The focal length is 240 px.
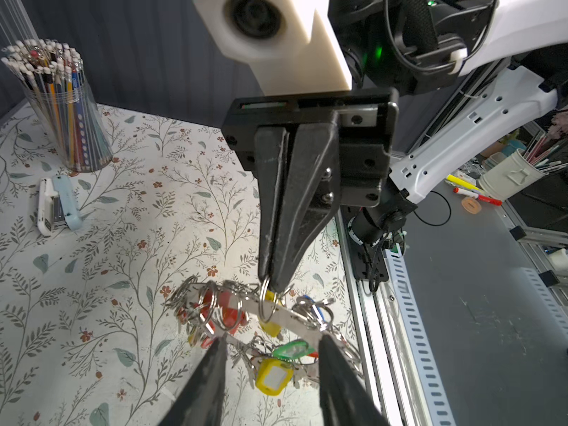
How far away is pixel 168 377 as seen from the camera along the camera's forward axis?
30.4 cm

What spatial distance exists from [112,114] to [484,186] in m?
1.034

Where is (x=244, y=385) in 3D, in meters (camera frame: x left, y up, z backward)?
(0.054, -0.220, -0.323)

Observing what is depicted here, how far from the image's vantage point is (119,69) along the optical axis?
0.547 metres

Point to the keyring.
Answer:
[272,328]

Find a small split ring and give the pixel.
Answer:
(266, 306)

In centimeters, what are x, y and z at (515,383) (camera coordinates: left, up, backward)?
(-39.9, -27.7, -43.6)

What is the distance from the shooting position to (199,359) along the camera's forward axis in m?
0.326

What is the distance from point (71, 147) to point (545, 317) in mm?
991

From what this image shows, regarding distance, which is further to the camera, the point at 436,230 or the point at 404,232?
the point at 436,230

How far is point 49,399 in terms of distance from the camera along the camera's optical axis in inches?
10.32

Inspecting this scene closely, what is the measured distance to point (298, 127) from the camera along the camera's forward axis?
13.4cm

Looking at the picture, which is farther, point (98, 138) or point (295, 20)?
point (98, 138)

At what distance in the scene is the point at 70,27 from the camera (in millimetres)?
482

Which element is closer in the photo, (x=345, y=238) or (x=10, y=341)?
(x=10, y=341)

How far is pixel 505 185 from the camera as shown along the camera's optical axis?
717mm

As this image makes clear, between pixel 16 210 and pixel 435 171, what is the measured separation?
67.0 centimetres

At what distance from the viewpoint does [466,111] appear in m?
0.360

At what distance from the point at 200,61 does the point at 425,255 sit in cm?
65.4
